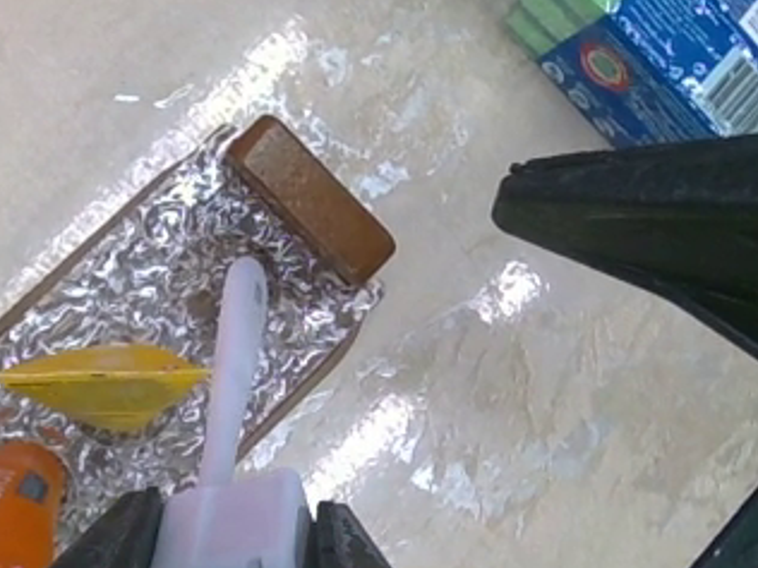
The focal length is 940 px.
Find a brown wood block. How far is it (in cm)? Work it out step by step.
Pixel: (277, 164)
Edges: (246, 133), (377, 270)
Apparent span = sqrt((377 - 246)**2 + (270 - 133)**2) = 190 px
True span ~ 5.8 cm
Distance = focal length * true span / apparent span = 940 * 5.8 / 190 = 28.7 cm
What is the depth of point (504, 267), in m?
0.412
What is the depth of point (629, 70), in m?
0.367
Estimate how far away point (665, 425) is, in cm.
42.7
